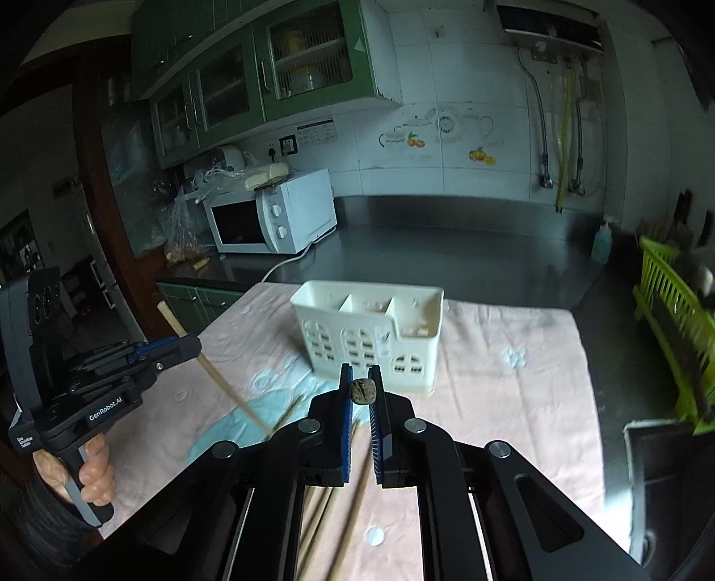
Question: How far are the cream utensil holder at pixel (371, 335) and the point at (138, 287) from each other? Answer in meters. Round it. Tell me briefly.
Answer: They're about 1.29 meters apart.

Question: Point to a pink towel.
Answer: (505, 385)

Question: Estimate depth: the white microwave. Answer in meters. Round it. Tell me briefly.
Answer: 0.84 meters.

